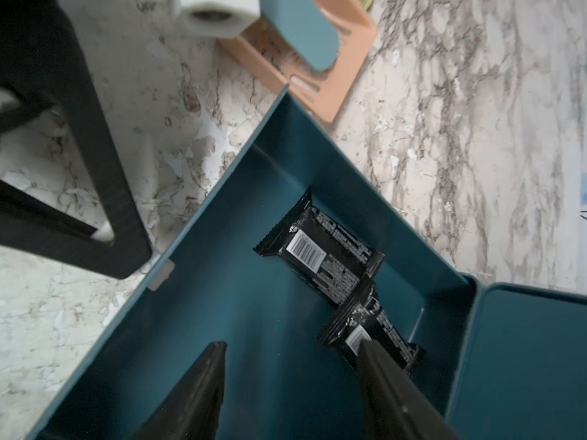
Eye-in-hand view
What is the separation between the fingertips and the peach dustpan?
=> 149mm.
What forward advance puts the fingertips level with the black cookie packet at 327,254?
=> 77mm.
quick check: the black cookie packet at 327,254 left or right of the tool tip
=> Right.
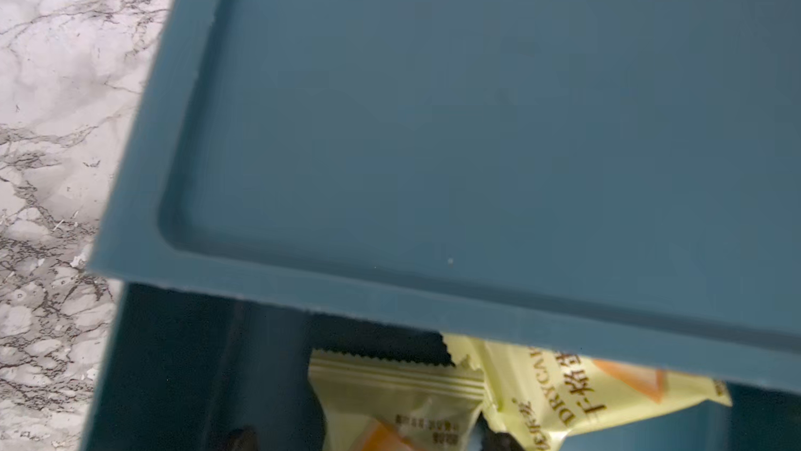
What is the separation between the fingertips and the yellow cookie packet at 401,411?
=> 16mm.
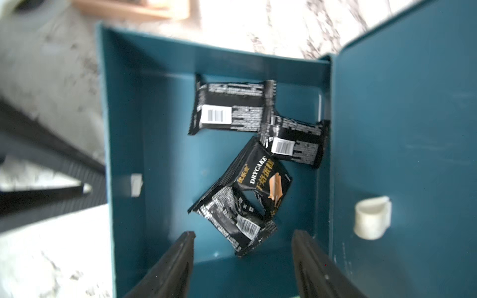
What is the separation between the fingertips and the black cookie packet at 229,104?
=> 111mm.
